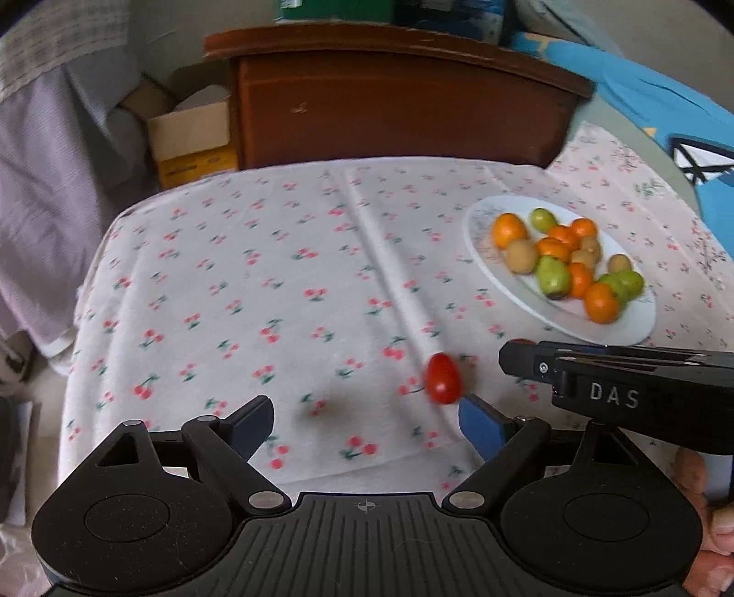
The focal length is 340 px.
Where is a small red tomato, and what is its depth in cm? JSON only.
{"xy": [442, 380], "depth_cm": 17.4}
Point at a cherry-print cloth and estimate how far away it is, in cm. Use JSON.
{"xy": [312, 287], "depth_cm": 23.3}
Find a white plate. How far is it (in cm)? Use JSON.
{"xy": [567, 316], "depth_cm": 22.1}
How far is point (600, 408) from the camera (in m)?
0.093
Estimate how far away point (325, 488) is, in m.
0.145
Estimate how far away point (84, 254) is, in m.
0.363
